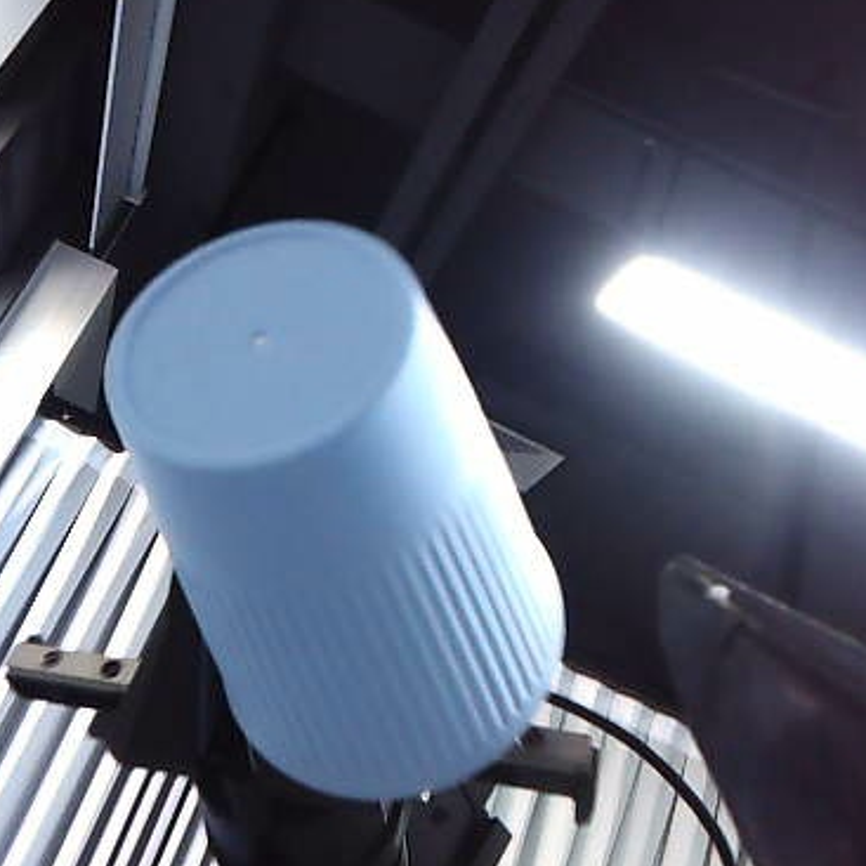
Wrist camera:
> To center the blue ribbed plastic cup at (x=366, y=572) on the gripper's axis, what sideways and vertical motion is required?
1.2 cm to the right and 3.1 cm down
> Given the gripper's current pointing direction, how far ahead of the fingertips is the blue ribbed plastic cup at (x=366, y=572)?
Approx. 5.9 cm
